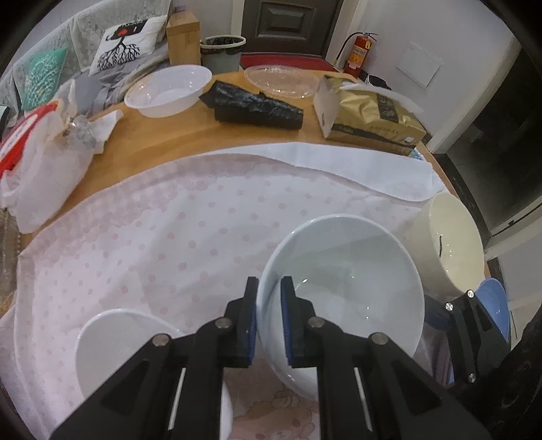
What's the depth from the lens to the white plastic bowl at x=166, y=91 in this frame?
~26.8 cm

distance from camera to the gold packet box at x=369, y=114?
~21.2 cm

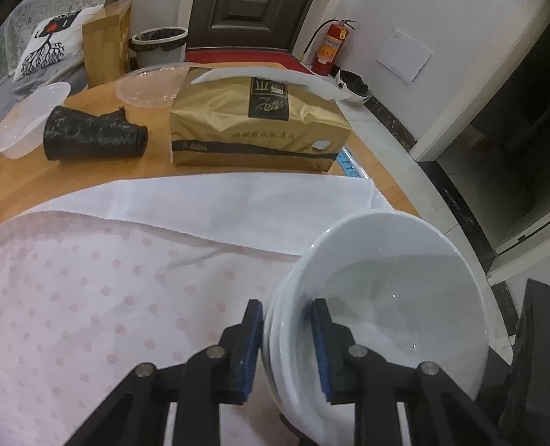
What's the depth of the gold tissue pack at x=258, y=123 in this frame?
~17.9 cm

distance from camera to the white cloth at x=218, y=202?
~18.2 cm

